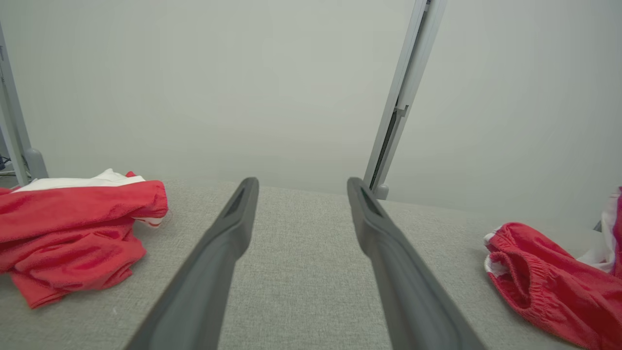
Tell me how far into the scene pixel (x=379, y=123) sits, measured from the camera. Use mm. 697mm
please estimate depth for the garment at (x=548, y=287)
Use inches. 9in
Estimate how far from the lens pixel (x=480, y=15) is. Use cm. 60cm
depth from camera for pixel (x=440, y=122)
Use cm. 71cm
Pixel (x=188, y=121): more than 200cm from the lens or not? no
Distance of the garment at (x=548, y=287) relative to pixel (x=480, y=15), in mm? 672mm
